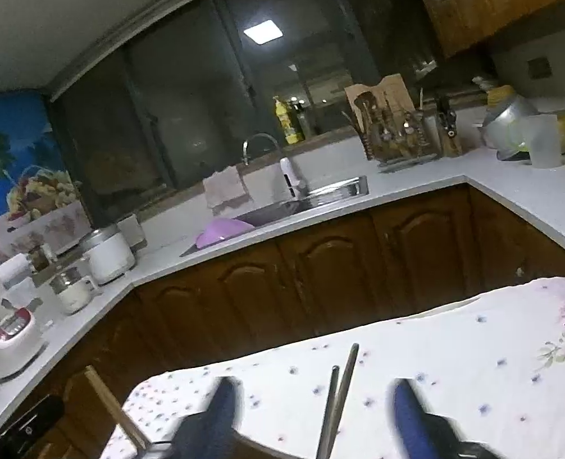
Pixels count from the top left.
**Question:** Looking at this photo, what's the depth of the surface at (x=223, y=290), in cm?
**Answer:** 136 centimeters.

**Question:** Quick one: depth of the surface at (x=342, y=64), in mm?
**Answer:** 1676 millimeters.

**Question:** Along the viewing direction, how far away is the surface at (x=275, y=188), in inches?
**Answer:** 69 inches.

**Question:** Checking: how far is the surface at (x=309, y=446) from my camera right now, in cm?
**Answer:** 34 centimeters.

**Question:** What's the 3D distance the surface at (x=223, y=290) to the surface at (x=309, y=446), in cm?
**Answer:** 106 centimeters.

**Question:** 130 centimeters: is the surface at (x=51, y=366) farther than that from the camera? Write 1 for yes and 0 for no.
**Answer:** 0

